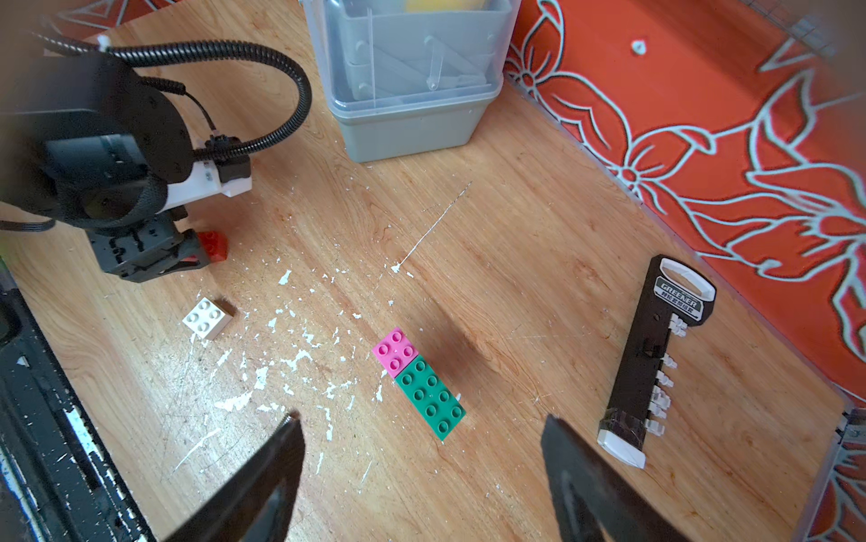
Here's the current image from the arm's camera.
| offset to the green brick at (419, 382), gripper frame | left 6 millimetres / down 124 millimetres / forward 138 millimetres |
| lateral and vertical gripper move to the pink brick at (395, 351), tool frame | left 29 millimetres / down 104 millimetres |
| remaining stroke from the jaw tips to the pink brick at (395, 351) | 154 millimetres |
